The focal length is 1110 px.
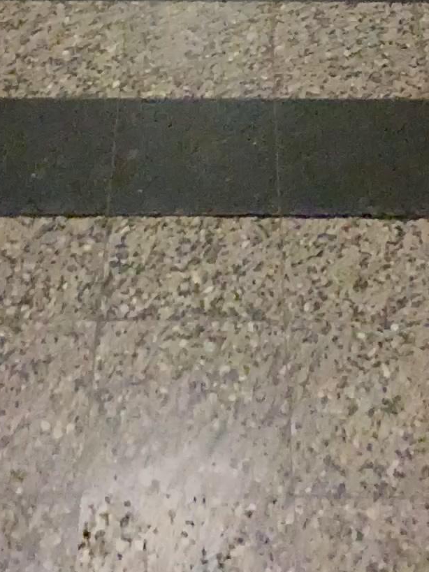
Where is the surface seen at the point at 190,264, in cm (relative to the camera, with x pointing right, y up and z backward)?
(-3, 2, -125)

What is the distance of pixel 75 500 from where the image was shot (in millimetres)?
1076

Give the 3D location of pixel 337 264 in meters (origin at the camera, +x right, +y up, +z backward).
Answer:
(0.14, 0.02, -1.25)

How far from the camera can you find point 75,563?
104cm

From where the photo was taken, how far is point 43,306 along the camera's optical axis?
1.21 meters

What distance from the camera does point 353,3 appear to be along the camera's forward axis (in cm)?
154

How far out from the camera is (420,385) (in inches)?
45.4

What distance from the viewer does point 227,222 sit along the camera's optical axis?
4.20ft

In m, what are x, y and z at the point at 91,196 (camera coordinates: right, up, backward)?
(-0.14, 0.10, -1.30)

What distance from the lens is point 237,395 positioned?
115cm

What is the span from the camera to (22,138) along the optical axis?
1.36 meters

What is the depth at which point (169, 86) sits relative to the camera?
4.68ft
